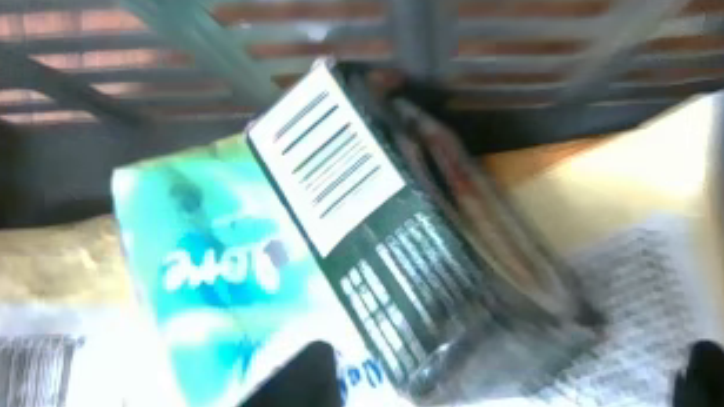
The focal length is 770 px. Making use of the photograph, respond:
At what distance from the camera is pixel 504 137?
0.609 feet

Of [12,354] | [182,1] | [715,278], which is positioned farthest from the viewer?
[12,354]

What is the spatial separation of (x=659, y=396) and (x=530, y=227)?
0.148ft

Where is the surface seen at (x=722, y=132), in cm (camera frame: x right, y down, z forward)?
(7.7, -1.5, 15.3)

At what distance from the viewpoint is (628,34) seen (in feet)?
0.40

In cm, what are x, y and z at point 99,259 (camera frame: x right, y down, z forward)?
(-5.7, 1.2, 18.5)

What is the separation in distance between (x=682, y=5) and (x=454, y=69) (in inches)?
1.91

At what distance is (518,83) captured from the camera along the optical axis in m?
0.16

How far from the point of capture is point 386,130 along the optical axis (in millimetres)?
137

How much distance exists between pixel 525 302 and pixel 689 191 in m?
0.05

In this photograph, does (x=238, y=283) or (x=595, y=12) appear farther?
(x=238, y=283)

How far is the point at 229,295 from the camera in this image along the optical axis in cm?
16.0

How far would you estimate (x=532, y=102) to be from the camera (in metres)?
0.17

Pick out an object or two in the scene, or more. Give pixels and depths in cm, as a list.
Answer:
- teal packet (208, 274): 16.2 cm
- white barcode label (332, 165): 13.4 cm
- cream packet (666, 257): 15.6 cm

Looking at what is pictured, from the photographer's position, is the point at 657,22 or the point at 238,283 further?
the point at 238,283

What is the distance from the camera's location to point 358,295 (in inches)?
4.99

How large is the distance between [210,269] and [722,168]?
0.11 meters

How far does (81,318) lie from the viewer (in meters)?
0.18
